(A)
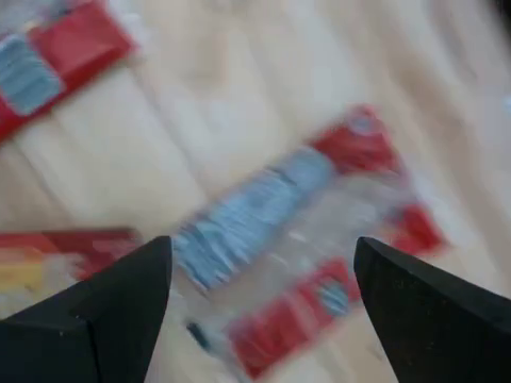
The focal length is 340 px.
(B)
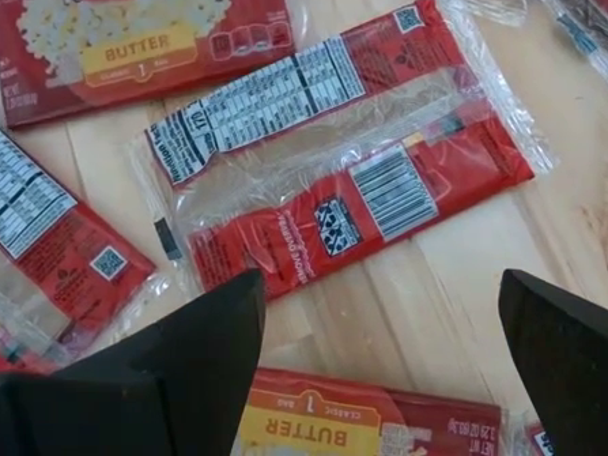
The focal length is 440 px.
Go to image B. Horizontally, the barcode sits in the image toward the right.
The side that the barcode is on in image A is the left.
